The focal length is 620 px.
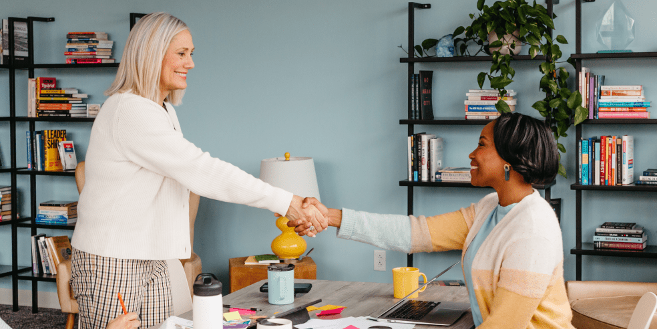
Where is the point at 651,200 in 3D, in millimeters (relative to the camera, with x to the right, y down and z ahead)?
(1749, 194, 3361)

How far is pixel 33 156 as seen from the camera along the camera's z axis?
4312mm

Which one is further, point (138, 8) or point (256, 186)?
point (138, 8)

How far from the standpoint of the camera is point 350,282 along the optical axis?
219cm

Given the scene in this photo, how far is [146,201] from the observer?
1.81 metres

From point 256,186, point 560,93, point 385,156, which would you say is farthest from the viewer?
point 385,156

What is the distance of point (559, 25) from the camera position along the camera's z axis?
136 inches

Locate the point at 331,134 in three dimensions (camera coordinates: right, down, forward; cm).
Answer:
(2, -19, 388)

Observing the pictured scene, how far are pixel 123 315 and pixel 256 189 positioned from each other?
56 cm

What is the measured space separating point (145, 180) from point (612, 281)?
232 cm

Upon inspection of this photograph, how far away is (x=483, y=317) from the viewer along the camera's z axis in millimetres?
1649

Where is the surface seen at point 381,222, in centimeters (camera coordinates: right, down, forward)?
(17, 19, 200)

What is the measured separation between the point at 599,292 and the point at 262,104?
2.25m

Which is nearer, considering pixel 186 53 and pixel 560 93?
pixel 186 53

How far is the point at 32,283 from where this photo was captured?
4.38 metres

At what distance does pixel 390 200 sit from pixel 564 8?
1.47m

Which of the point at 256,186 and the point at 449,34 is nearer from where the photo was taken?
the point at 256,186

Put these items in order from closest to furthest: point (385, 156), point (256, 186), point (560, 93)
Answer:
1. point (256, 186)
2. point (560, 93)
3. point (385, 156)

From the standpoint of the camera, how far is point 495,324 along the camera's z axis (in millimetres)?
1513

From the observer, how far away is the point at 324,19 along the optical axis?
385 cm

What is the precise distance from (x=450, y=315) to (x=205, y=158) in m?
0.84

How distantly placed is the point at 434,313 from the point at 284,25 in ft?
8.54

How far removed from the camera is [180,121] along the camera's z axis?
418cm
